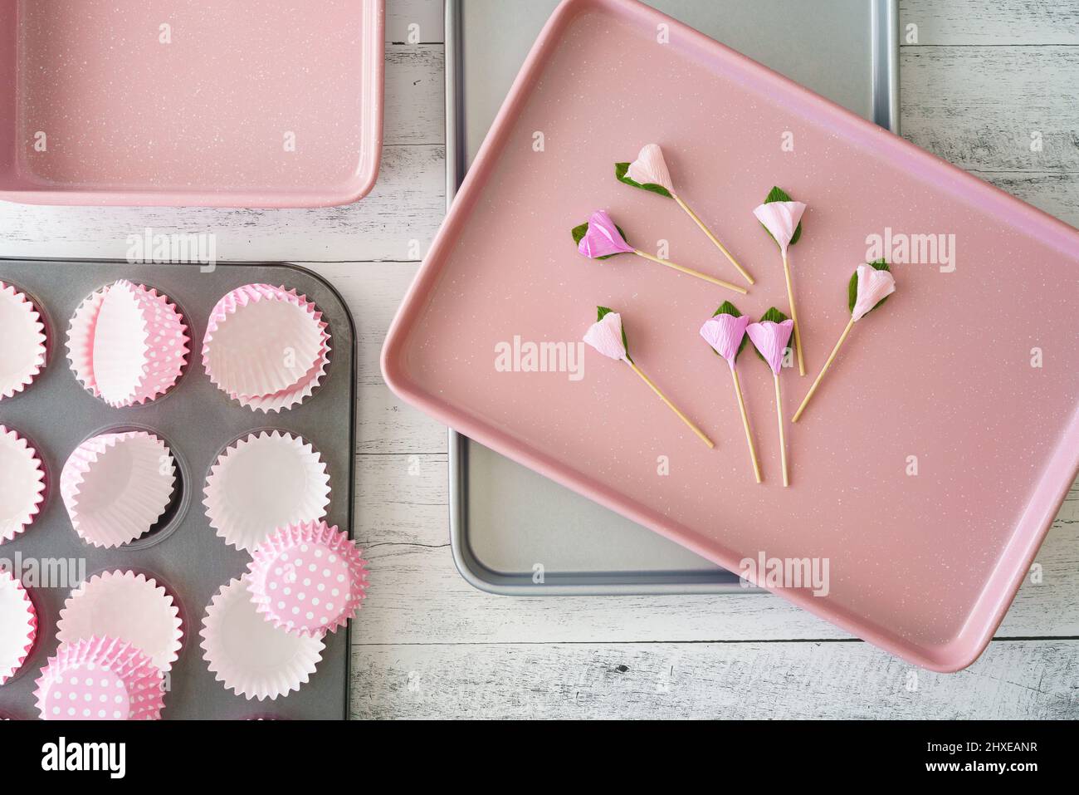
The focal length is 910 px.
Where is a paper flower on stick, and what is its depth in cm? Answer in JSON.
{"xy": [786, 237], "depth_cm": 53.7}
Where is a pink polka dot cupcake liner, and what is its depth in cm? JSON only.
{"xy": [100, 683], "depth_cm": 55.2}
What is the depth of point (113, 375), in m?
0.570
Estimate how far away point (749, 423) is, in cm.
54.5
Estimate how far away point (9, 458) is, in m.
0.578
